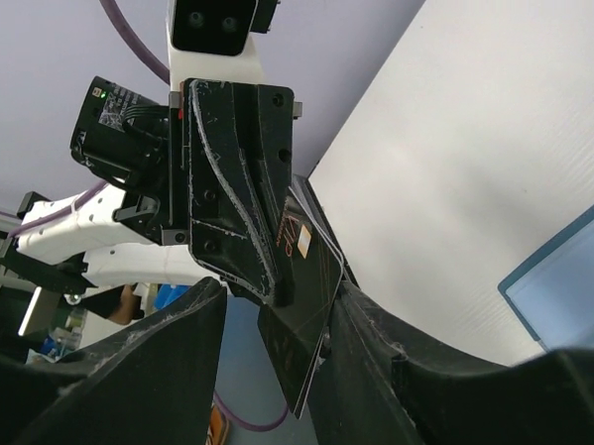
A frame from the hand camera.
Please report the left/right offset of the black VIP credit card from the gripper. [millimetres] No need to be exact. Digits only. Positive means right. 7
